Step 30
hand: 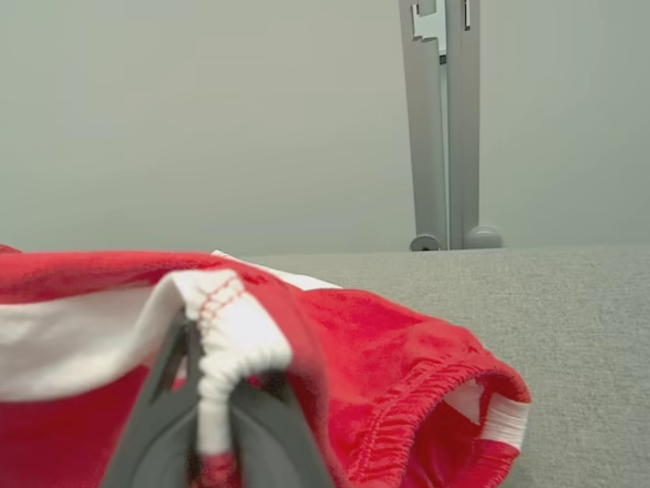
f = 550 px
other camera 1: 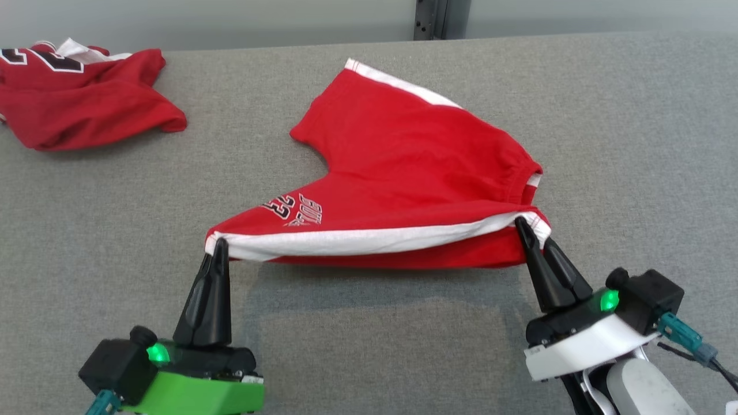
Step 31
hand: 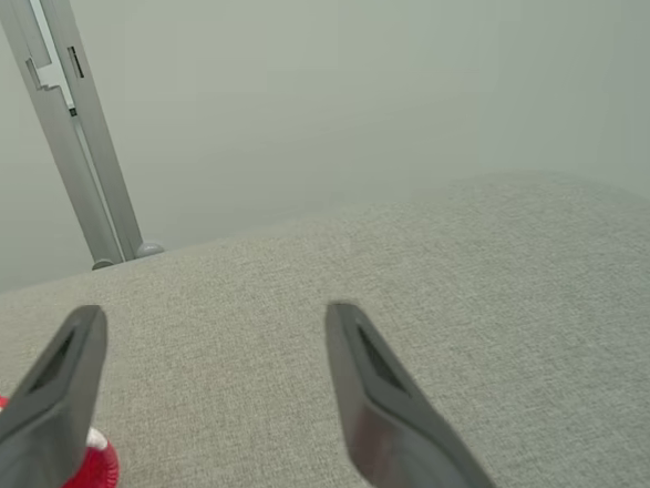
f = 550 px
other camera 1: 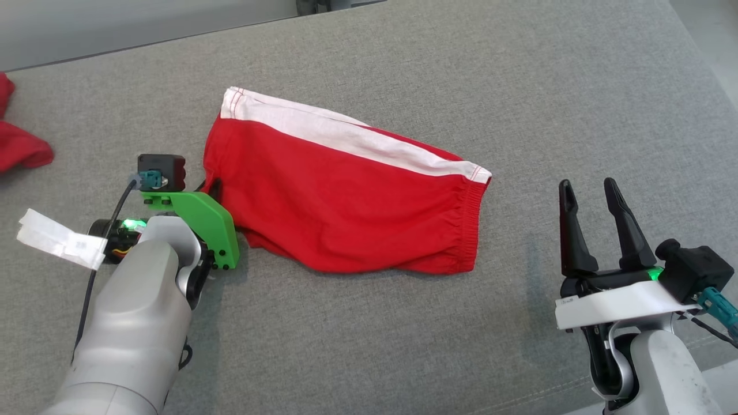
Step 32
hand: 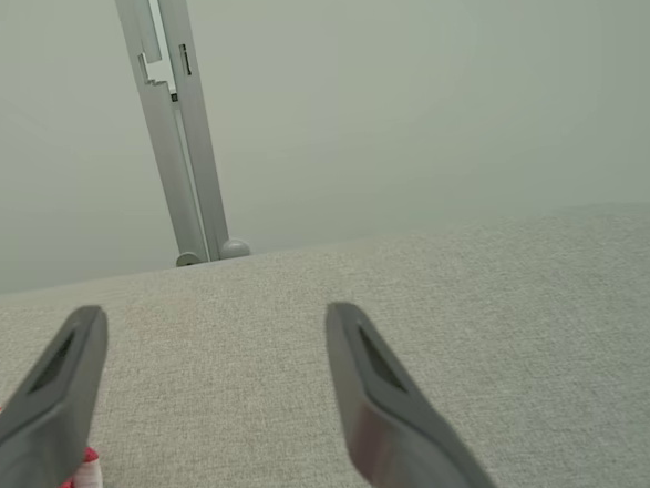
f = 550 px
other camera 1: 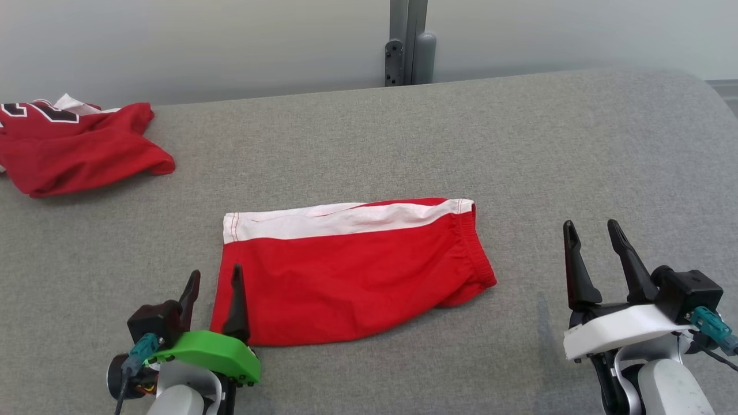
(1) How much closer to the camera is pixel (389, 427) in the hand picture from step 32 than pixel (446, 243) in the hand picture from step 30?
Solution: 65.0 centimeters
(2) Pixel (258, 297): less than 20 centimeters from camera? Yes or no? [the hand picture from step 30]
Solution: yes
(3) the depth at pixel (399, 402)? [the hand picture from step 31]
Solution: 8.5 centimeters
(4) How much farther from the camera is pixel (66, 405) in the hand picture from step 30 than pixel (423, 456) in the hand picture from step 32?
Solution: 4.0 centimeters
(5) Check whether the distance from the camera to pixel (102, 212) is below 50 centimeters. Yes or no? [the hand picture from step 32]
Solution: no
